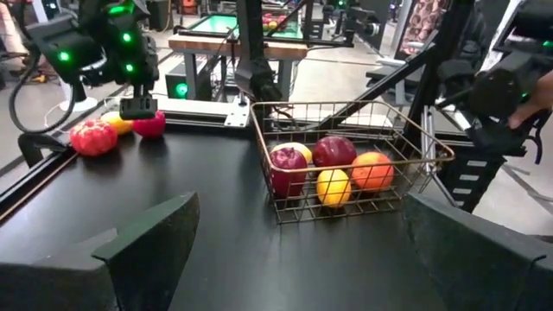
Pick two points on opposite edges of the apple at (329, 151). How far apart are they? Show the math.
Real size ≈ 7.7 cm
Endpoints: (313, 151), (355, 151)
Size in pixels = 355 − 313 = 42 px
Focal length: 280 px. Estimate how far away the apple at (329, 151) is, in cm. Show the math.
Depth = focal length × real size / size in pixels = 280 × 7.7 / 42 = 51.3 cm
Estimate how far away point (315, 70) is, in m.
3.766
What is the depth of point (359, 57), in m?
4.446
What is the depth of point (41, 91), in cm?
303.8
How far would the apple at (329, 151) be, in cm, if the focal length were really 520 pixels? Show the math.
Depth = focal length × real size / size in pixels = 520 × 7.7 / 42 = 95.3 cm
